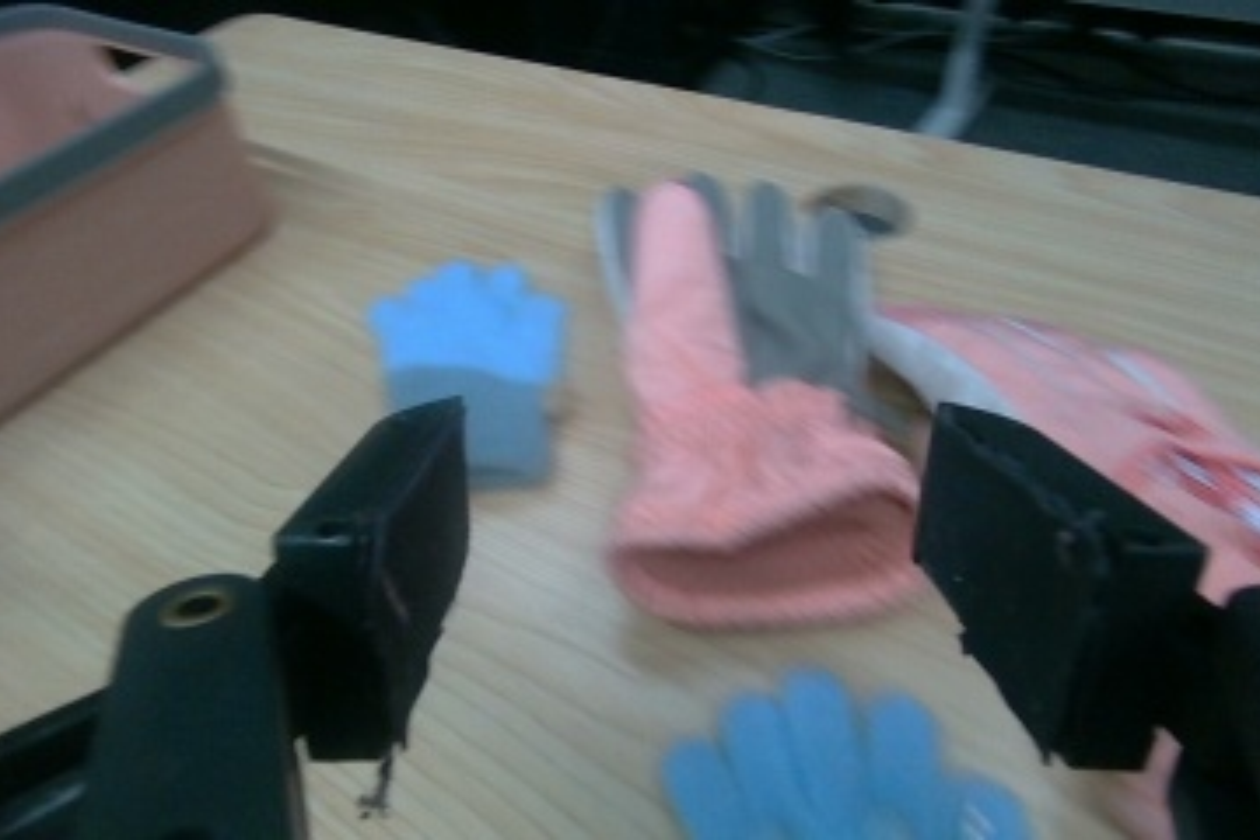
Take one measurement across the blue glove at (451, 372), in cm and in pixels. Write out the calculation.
True span: about 7.2 cm
Edge pixels: (386, 368), (557, 380)
Span in the image = sqrt((557 - 386)^2 + (380 - 368)^2) = 171 px
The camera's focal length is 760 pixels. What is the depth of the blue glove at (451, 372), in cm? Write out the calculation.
Depth = focal length * true span / span in the image = 760 * 7.2 / 171 = 32.0 cm
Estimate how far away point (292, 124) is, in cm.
49.2
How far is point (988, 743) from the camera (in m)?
0.209
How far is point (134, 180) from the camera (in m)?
0.333
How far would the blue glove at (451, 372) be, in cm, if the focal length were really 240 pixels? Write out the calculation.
Depth = focal length * true span / span in the image = 240 * 7.2 / 171 = 10.1 cm
